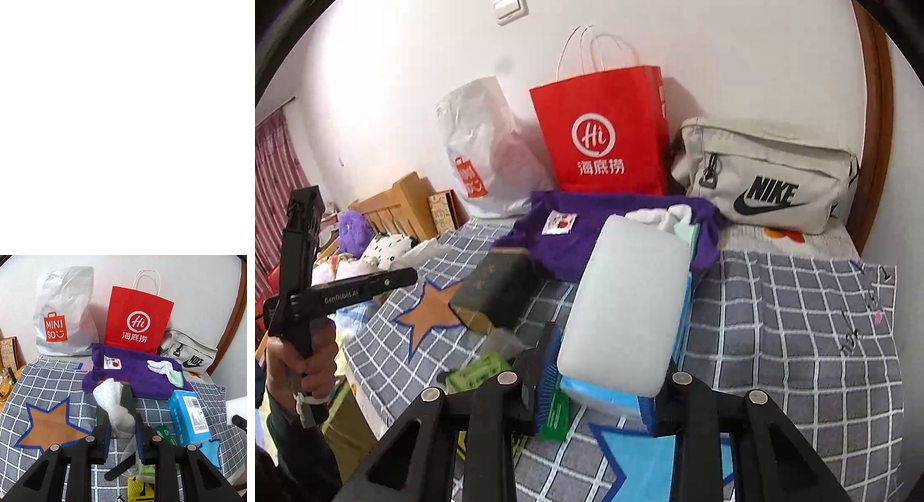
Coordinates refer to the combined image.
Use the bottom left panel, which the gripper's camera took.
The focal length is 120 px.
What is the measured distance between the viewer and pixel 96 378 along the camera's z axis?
0.31m

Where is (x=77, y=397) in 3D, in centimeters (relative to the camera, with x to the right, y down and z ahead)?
(-11.9, 4.8, 28.6)

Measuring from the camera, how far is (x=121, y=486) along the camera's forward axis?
6.04 inches

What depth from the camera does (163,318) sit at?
1.243ft

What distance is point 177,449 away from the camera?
65mm

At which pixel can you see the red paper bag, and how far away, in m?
[137,318], 0.377 m

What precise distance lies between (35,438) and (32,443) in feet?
0.04

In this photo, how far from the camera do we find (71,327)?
30.1 cm

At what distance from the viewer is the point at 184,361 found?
0.48 metres

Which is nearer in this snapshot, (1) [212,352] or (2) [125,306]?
(2) [125,306]

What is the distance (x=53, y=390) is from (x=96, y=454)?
11.29 inches

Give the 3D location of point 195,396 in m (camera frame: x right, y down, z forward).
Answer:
(0.218, 0.052, 0.305)

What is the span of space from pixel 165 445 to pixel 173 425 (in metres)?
0.26

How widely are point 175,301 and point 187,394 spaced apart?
43.4 cm

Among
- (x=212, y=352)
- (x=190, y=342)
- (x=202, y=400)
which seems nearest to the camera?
(x=202, y=400)

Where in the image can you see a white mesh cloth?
(114, 399)

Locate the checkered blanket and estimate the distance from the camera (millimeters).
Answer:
(48,380), 302 millimeters

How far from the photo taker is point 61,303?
0.808 ft

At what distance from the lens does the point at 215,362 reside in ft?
2.05

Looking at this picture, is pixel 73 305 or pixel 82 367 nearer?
pixel 73 305

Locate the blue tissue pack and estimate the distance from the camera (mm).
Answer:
(189, 416), 247 mm
